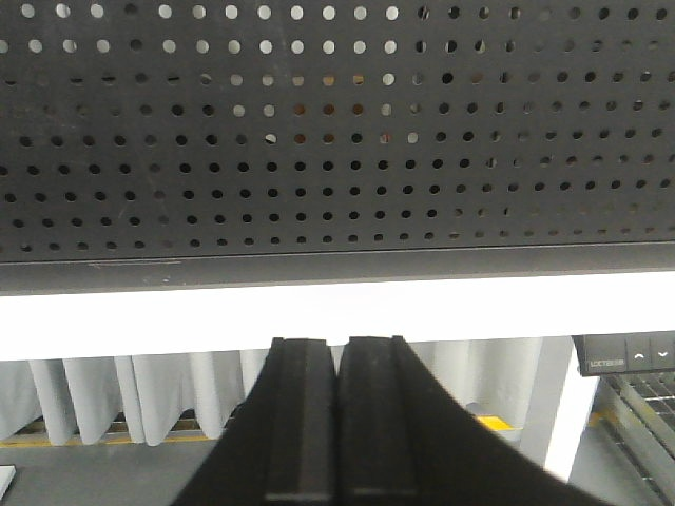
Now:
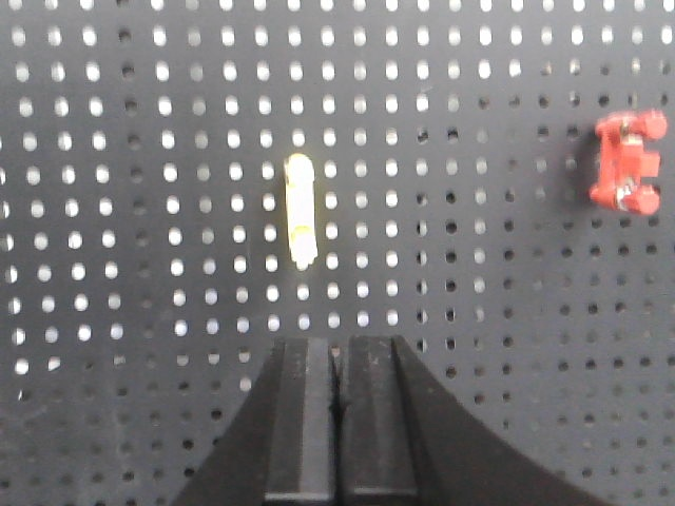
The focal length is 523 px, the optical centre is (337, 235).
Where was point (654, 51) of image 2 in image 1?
out of view
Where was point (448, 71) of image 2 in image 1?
out of view
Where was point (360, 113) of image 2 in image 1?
out of view
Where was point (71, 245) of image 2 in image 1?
out of view
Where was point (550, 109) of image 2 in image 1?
out of view
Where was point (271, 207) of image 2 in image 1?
out of view
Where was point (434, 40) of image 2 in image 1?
out of view
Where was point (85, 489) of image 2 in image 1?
[60, 31]
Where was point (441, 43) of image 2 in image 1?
out of view
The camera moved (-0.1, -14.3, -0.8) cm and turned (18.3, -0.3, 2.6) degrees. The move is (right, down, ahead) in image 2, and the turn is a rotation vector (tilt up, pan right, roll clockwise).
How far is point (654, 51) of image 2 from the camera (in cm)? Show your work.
Match in image 1: out of view, so can't triangulate
Depth: about 27.9 cm
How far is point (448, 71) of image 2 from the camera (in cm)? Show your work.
Match in image 1: out of view, so can't triangulate
Depth: about 26.9 cm
